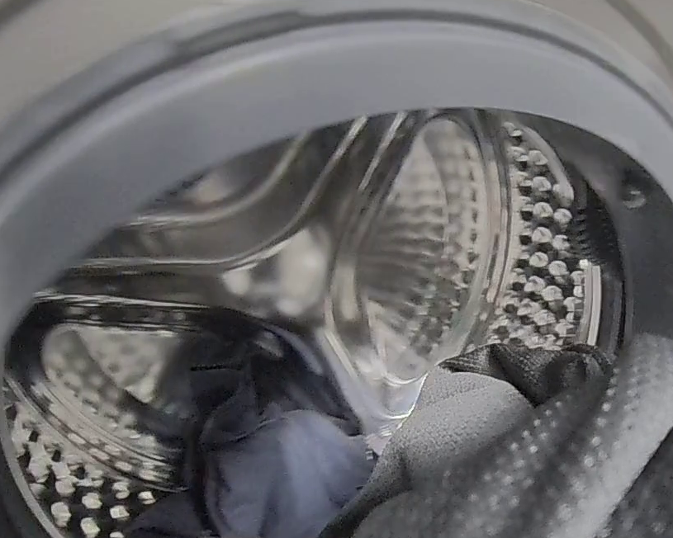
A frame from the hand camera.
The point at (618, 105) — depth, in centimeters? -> The point at (618, 105) sits about 8.6 cm away.
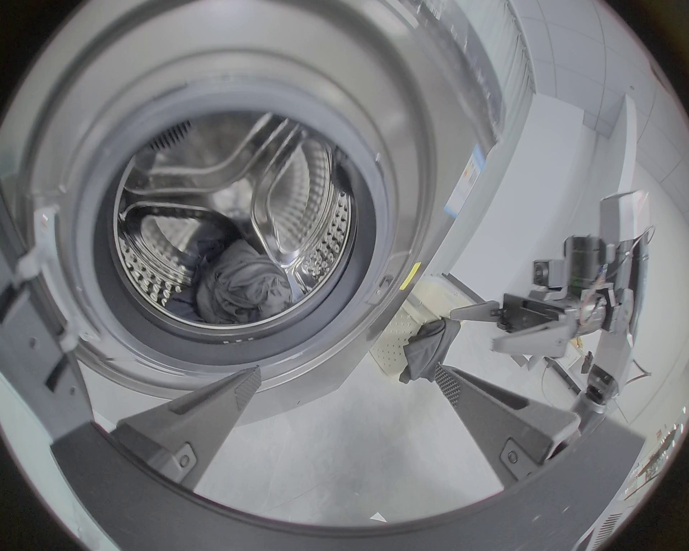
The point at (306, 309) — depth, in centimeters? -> The point at (306, 309) sits about 31.6 cm away.
